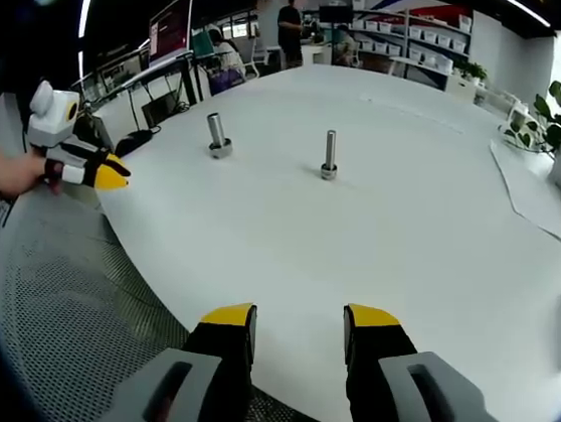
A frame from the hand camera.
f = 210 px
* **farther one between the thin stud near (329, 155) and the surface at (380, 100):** surface at (380, 100)
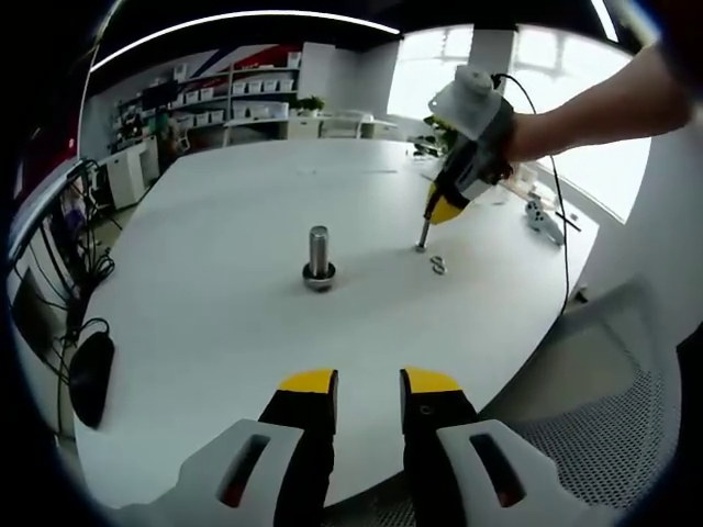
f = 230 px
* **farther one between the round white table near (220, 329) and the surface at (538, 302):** surface at (538, 302)
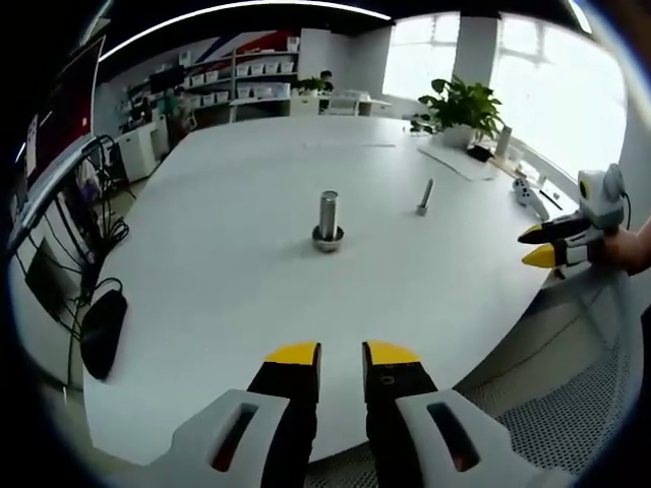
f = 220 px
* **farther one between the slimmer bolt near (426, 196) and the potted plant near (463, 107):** potted plant
